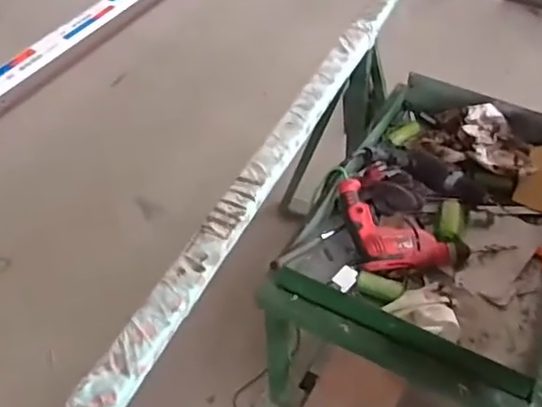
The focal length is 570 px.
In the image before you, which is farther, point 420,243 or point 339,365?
point 339,365

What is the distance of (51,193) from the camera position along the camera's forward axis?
2.757 meters

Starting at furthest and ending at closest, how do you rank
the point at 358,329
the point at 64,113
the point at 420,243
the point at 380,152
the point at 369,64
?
the point at 64,113 → the point at 369,64 → the point at 380,152 → the point at 420,243 → the point at 358,329

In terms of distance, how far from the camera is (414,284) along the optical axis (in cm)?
109.4

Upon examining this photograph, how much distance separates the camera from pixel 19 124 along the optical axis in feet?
8.756

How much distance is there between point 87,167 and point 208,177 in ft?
1.875

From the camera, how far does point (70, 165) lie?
109.85 inches

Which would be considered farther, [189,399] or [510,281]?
[189,399]

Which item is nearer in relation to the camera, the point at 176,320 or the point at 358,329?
the point at 176,320

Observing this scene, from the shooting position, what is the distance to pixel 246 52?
2.595m

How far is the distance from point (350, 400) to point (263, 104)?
1.509 meters

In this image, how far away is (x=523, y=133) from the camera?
1.342 m

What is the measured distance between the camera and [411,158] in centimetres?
122.8

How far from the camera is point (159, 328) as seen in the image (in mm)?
875

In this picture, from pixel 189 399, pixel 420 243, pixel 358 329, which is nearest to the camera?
pixel 358 329

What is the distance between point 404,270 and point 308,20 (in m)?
1.568

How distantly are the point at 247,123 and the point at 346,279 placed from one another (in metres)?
1.781

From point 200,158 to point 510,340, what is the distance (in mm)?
2031

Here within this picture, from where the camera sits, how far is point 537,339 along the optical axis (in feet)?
3.354

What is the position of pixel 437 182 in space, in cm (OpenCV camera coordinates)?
(36.2, -4.6, 120.0)

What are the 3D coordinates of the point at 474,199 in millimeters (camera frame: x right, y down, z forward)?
(435, -10, 1176)

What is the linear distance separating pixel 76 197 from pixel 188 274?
6.680ft

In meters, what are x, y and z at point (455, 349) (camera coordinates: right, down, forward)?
(0.308, 0.242, 0.930)
